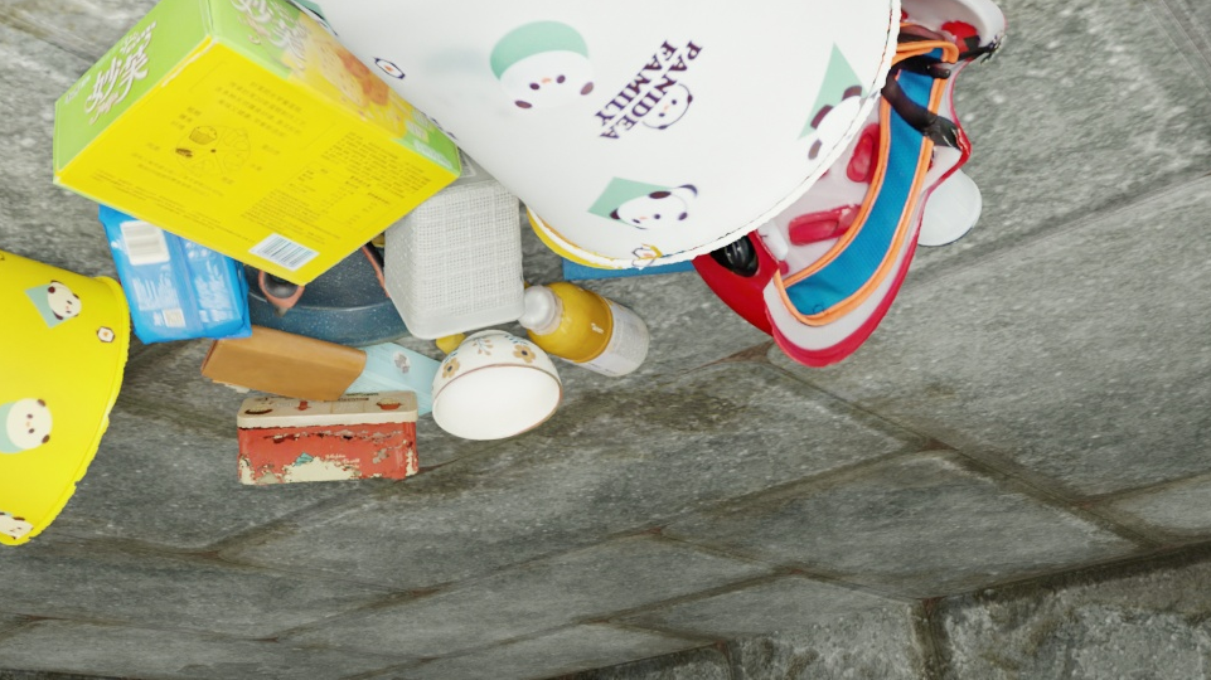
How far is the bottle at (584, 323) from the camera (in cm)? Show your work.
Endpoints: (523, 304), (647, 352)
Actual span ≈ 12.0 cm
Span in the image = √((647 - 523)² + (352 - 304)²) = 133 px
Focal length ≈ 1160 px
Depth = focal length × actual span / span in the image = 1160 × 12.0 / 133 = 104.7 cm
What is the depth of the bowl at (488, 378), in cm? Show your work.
Endpoints: (432, 385), (561, 385)
Actual span ≈ 11.3 cm
Span in the image = 561 - 432 = 129 px
Depth = focal length × actual span / span in the image = 1160 × 11.3 / 129 = 101.6 cm
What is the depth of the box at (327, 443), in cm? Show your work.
Endpoints: (237, 440), (415, 435)
Actual span ≈ 16.8 cm
Span in the image = √((415 - 237)² + (440 - 435)²) = 178 px
Depth = focal length × actual span / span in the image = 1160 × 16.8 / 178 = 109.5 cm
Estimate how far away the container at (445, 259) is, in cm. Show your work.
Endpoints: (462, 155), (462, 332)
Actual span ≈ 12.9 cm
Span in the image = 332 - 155 = 177 px
Depth = focal length × actual span / span in the image = 1160 × 12.9 / 177 = 84.5 cm
